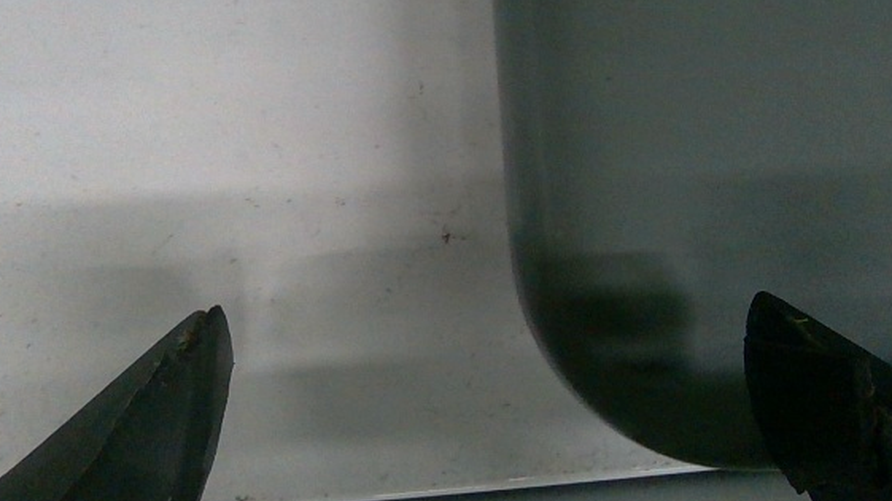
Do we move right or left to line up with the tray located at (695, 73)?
Right
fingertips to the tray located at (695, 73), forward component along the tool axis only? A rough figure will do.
4 cm
